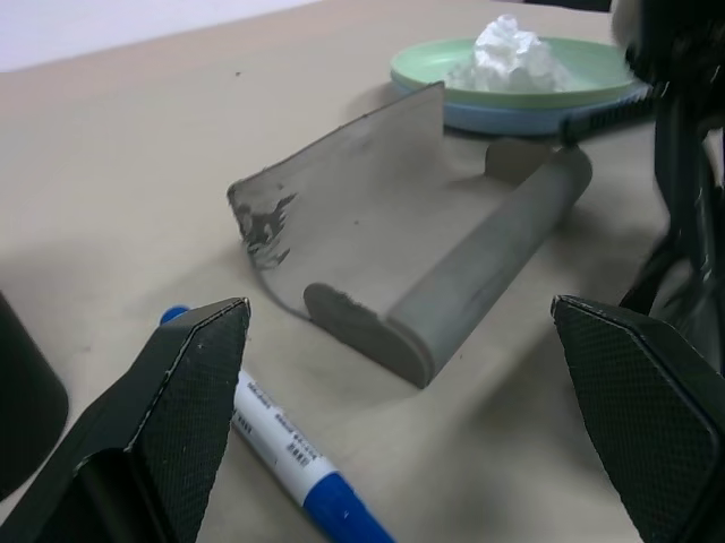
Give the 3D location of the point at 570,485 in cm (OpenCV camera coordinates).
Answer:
(5.9, 6.0, 12.6)

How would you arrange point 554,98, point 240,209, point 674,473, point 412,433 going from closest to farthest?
1. point 674,473
2. point 412,433
3. point 240,209
4. point 554,98

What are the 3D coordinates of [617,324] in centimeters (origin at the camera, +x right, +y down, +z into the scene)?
(4.4, 0.9, 7.7)

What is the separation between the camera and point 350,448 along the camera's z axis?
143mm

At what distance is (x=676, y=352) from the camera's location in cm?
6.8

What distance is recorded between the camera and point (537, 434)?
5.50 inches

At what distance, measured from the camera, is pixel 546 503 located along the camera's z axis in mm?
123

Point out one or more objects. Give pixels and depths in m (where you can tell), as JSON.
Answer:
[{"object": "mint green plate", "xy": [566, 70]}, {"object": "light blue plate", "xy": [532, 117], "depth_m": 0.284}, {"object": "crumpled white tissue", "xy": [506, 54], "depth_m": 0.306}]

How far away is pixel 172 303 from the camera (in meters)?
0.204

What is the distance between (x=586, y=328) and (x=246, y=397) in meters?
0.104

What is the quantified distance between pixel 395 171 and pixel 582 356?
0.178 m

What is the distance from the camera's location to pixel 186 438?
0.068 meters

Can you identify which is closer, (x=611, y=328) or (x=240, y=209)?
(x=611, y=328)

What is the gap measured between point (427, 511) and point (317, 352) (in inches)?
2.86

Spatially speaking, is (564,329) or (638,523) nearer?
(638,523)

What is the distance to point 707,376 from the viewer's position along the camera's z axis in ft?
0.207

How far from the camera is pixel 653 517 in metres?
0.067
